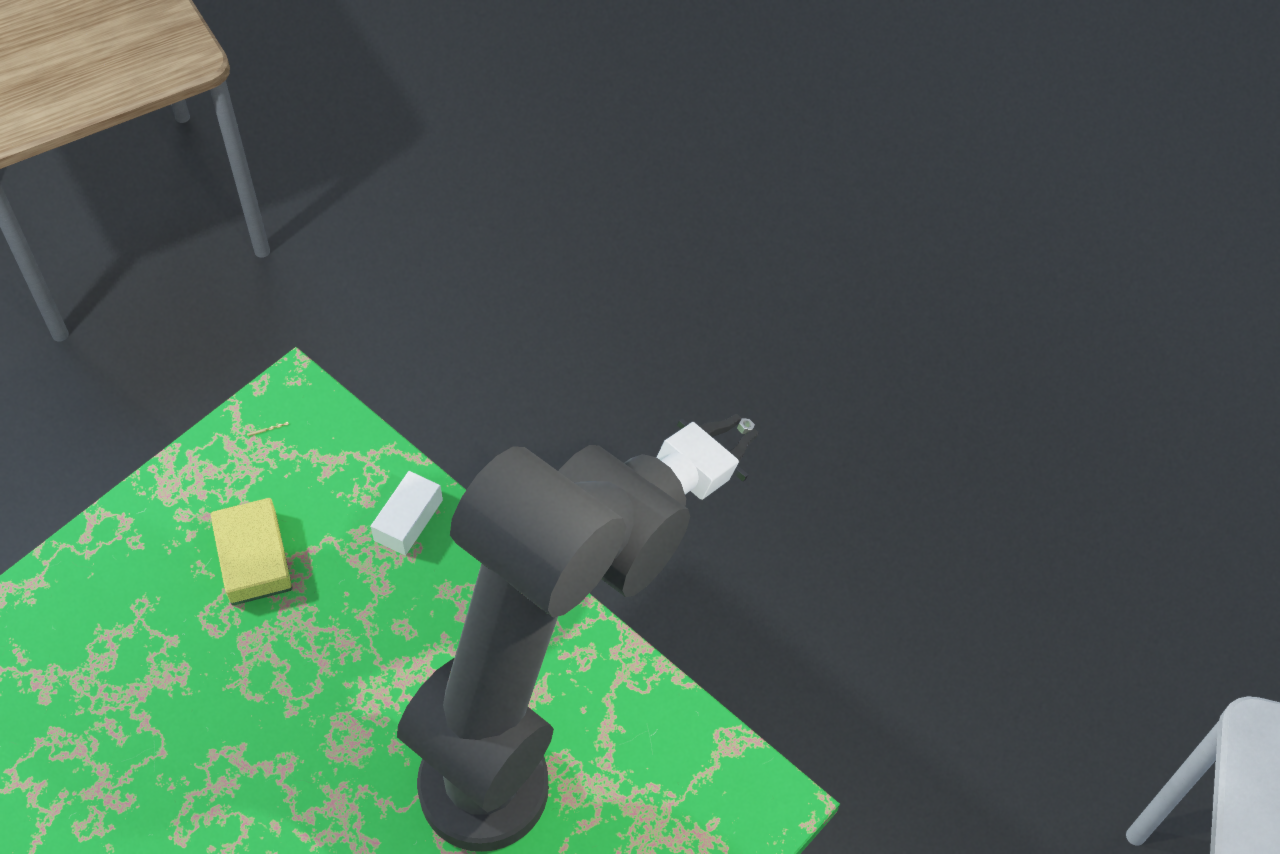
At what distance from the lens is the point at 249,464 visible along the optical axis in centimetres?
196.7

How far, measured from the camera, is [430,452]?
8.892 ft

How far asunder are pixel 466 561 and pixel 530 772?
1.107ft

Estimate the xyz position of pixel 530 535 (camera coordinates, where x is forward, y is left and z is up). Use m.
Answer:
(1.385, 0.094, -0.093)

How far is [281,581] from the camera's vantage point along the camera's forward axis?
1850 mm

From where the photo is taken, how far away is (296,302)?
2874 millimetres

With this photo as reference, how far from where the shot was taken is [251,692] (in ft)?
5.92

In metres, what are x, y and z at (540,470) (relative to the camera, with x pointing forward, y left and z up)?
(1.422, 0.088, -0.038)

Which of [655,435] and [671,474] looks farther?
[655,435]

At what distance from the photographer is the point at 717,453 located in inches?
67.17

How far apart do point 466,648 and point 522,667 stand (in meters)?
0.06

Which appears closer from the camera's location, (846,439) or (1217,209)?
(846,439)

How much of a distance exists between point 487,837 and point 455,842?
3.9cm

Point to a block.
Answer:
(406, 513)

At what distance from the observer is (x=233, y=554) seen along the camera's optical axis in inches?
73.20

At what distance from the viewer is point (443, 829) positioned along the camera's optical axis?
1.69 metres

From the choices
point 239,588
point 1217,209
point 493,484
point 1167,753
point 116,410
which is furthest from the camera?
point 1217,209

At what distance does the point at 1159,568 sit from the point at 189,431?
1.55 m
